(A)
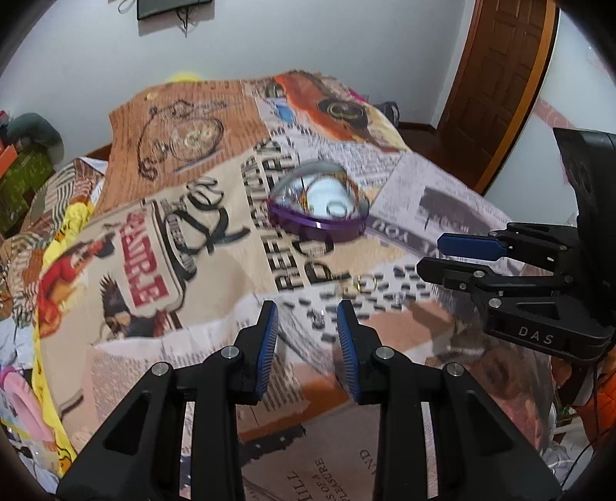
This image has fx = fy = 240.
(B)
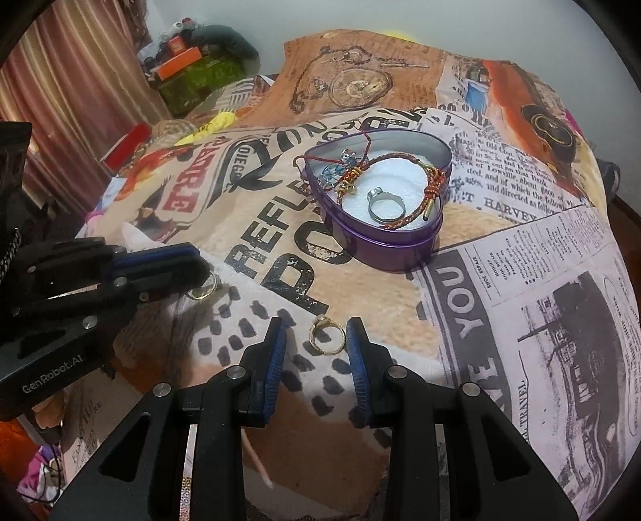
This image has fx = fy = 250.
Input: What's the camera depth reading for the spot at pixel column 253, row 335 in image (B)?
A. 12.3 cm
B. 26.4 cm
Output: A. 12.3 cm
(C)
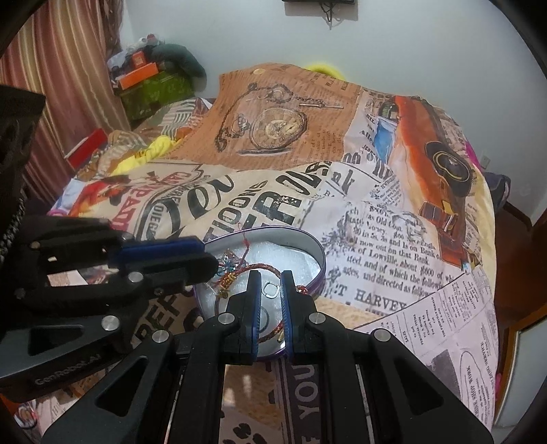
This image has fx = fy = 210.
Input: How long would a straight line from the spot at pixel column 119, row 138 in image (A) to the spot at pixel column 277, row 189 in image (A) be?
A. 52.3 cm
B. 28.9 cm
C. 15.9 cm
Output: A. 52.3 cm
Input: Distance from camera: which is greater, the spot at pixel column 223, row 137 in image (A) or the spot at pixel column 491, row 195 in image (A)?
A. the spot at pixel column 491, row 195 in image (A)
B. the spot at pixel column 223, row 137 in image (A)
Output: A. the spot at pixel column 491, row 195 in image (A)
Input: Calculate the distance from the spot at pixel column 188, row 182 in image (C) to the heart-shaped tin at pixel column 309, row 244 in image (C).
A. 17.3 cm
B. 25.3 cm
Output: B. 25.3 cm
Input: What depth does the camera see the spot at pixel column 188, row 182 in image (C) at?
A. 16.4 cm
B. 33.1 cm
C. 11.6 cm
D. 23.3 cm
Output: B. 33.1 cm
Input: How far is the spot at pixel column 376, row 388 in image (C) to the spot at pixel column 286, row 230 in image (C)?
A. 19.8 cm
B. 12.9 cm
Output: B. 12.9 cm
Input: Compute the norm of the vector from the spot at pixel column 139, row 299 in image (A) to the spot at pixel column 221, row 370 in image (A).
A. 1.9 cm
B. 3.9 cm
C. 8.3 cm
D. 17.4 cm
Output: D. 17.4 cm
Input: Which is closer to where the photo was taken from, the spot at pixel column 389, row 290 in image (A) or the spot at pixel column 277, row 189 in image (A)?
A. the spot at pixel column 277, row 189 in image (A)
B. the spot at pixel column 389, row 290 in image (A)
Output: B. the spot at pixel column 389, row 290 in image (A)
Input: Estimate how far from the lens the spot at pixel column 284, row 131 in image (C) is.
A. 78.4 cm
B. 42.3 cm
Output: B. 42.3 cm
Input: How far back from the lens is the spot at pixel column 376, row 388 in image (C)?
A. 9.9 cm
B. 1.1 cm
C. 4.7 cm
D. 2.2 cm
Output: C. 4.7 cm
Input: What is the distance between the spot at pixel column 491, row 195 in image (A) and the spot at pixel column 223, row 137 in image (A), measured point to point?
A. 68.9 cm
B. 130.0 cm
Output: B. 130.0 cm
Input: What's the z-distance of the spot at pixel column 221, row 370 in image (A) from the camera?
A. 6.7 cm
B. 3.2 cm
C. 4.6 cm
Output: A. 6.7 cm
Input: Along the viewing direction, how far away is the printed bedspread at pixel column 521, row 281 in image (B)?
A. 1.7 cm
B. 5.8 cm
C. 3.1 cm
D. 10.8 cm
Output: D. 10.8 cm
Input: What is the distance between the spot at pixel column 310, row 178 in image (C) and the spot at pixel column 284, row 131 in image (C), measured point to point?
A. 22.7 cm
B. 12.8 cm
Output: A. 22.7 cm
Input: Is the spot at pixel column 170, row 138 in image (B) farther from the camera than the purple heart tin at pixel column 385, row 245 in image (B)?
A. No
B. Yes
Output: B. Yes
